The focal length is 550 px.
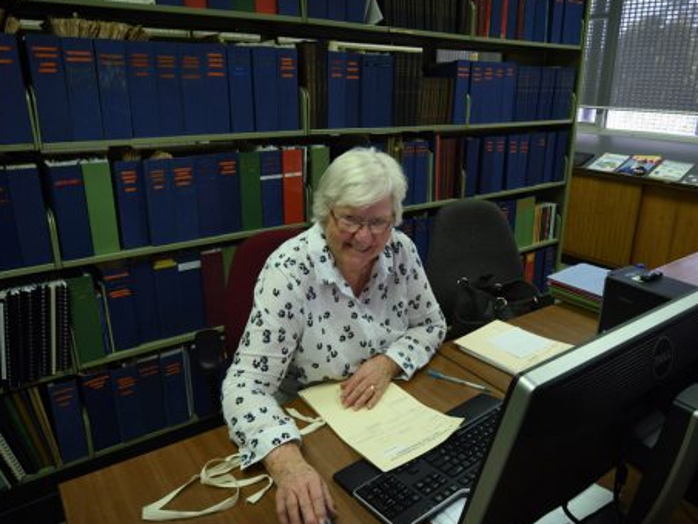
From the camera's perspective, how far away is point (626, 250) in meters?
4.19

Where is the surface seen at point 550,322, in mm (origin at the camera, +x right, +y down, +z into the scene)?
(628, 189, 1683)

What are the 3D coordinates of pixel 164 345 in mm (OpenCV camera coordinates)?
(-730, 334, 2225)

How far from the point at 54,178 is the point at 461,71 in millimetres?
1917

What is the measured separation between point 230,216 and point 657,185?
3221mm

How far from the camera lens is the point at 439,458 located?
41.6 inches

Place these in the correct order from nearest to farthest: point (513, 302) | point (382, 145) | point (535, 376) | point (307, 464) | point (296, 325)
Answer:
point (535, 376), point (307, 464), point (296, 325), point (513, 302), point (382, 145)

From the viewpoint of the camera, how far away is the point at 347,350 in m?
1.43

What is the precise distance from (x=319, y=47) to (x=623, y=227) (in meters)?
3.00

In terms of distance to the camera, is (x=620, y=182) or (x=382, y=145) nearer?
(x=382, y=145)

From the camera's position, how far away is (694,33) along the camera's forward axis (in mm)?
3863

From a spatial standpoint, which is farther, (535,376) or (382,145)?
(382,145)

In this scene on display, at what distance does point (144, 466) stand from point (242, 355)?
30 centimetres

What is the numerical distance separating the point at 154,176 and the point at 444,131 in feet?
5.13

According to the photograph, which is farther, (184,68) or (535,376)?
(184,68)

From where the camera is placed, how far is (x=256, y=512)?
966mm

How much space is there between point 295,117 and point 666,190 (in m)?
2.98

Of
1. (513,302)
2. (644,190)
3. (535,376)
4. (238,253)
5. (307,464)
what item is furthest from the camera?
(644,190)

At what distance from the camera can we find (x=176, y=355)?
7.41 feet

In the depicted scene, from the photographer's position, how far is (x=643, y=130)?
14.5 feet

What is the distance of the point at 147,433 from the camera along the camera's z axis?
2272 millimetres

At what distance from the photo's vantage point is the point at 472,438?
1110 millimetres

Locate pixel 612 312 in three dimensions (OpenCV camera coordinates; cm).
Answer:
(58, 11, 118)
